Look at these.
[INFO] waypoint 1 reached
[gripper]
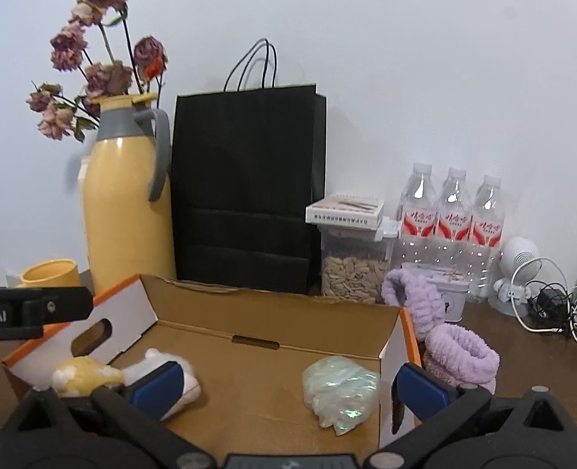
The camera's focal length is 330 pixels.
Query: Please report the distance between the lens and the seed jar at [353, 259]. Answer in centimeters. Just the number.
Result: 47.8
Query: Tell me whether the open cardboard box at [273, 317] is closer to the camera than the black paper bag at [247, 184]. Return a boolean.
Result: True
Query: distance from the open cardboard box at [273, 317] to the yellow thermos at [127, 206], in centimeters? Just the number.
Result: 24.9
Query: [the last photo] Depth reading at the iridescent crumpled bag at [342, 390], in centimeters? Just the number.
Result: 24.0
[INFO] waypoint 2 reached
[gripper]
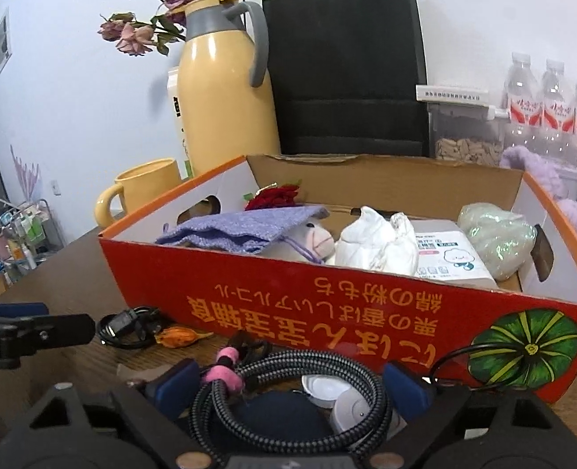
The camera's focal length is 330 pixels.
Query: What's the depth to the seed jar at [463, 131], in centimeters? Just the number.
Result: 40.1
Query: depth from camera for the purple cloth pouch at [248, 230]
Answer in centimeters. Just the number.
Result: 20.3
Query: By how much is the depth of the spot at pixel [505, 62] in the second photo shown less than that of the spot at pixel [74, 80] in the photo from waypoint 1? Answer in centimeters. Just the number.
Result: 28.1
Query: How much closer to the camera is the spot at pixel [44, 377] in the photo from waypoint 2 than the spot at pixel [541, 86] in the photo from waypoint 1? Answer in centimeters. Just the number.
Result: 24.3
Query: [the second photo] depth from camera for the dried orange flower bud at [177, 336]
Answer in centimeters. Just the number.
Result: 20.8
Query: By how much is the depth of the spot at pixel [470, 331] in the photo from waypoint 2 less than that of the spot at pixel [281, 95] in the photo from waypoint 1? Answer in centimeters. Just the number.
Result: 34.0
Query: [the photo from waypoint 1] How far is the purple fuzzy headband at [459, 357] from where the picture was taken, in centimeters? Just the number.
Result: 28.2
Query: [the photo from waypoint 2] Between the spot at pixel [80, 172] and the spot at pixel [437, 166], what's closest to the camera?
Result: spot at pixel [437, 166]
